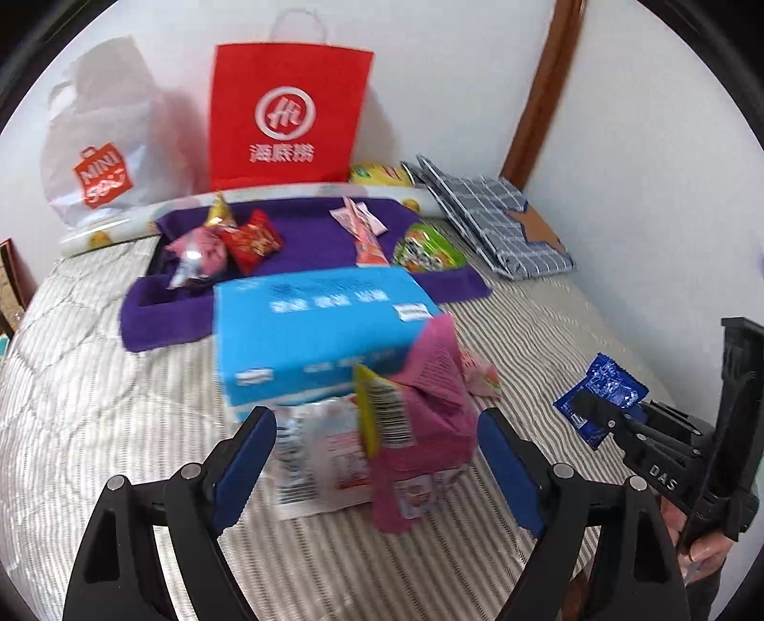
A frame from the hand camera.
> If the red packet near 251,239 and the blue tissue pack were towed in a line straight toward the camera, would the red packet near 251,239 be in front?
No.
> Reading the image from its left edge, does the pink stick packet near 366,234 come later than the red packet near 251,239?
Yes.
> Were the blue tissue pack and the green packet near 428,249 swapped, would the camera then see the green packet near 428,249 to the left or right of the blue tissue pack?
Left.
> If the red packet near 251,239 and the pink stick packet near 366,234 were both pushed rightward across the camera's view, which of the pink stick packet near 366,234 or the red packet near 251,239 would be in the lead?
The pink stick packet.
